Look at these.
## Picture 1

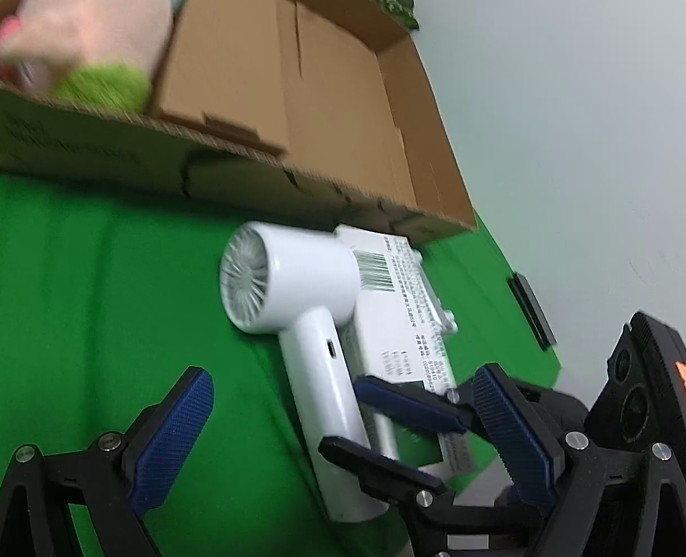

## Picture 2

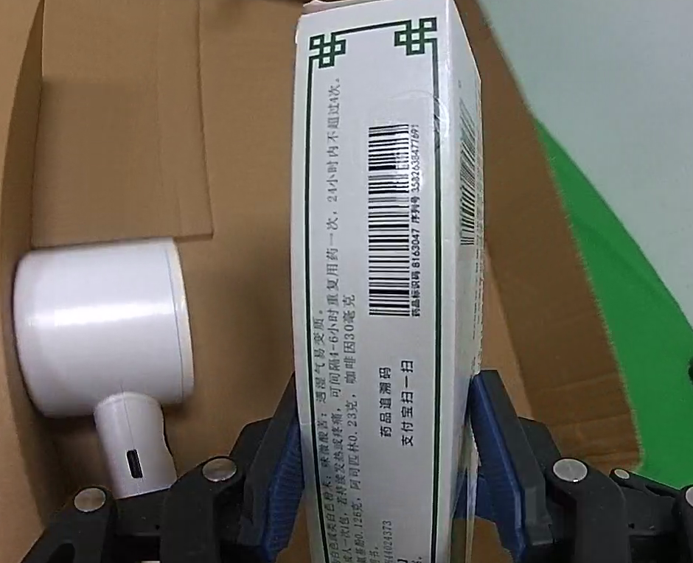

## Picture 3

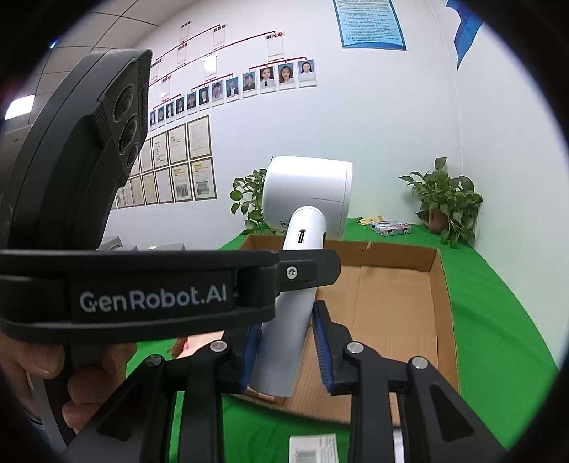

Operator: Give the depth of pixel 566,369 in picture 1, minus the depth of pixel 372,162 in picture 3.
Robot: -0.450 meters
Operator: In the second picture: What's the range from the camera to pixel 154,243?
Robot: around 0.145 meters
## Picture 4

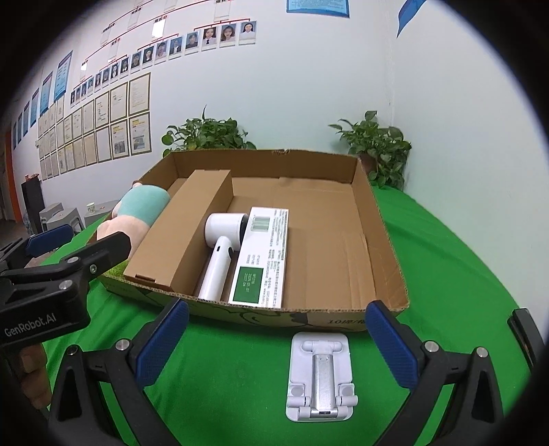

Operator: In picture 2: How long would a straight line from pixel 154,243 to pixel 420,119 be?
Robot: around 0.102 meters
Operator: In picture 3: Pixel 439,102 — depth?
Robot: around 0.781 meters
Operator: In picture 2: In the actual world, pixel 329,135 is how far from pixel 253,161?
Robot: around 0.129 meters
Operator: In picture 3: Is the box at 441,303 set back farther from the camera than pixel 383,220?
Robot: no
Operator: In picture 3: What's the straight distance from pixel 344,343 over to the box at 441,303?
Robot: around 0.363 meters
